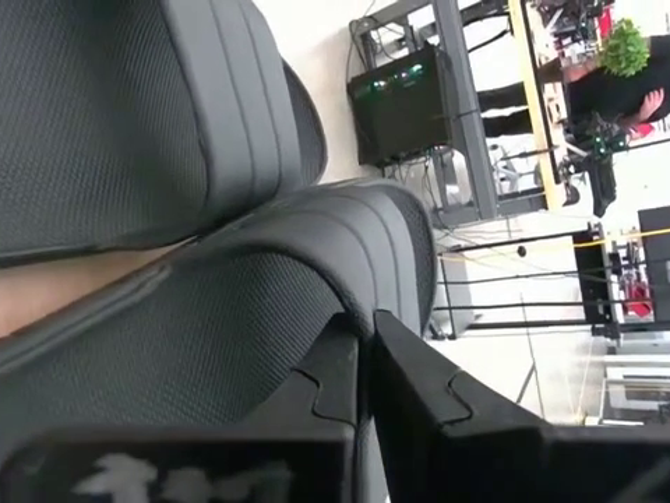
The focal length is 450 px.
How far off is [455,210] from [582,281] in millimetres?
754

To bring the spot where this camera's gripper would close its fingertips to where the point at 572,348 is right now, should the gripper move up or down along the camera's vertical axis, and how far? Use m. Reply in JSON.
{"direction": "down", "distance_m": 1.084}

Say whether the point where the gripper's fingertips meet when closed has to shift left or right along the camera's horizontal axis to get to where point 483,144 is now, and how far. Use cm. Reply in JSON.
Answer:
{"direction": "right", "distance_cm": 73.7}

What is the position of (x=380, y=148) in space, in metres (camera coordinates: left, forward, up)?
(-0.226, 2.302, 0.520)

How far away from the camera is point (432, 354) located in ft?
0.263

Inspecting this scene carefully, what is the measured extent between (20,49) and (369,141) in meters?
2.287

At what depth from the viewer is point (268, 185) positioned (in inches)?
6.10

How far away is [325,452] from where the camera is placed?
34 mm

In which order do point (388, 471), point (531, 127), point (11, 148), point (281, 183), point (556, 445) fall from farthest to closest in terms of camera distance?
point (531, 127) → point (281, 183) → point (11, 148) → point (388, 471) → point (556, 445)

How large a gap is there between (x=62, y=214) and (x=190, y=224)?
3.5 centimetres

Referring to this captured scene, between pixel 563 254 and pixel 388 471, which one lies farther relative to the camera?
pixel 563 254

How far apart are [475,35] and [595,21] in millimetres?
633

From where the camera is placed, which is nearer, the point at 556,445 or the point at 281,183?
the point at 556,445

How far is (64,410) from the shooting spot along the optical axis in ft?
0.366

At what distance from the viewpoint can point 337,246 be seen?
101 mm

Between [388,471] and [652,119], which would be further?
[652,119]

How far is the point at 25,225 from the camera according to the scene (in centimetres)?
11.8

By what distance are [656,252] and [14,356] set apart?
262.1 centimetres

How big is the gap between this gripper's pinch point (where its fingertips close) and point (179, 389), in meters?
0.053

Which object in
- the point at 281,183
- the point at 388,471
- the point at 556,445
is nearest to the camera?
the point at 556,445

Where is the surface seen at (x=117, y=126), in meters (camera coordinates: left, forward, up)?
(0.065, 0.132, 0.038)

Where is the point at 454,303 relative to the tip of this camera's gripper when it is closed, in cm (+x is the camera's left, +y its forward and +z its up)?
(-71.1, 265.1, -29.8)

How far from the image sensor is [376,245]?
0.404 feet

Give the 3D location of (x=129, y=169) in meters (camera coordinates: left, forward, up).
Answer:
(0.063, 0.134, 0.025)

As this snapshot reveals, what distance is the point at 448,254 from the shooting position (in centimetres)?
279.2

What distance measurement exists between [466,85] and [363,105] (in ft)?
1.672

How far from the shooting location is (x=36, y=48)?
0.390ft
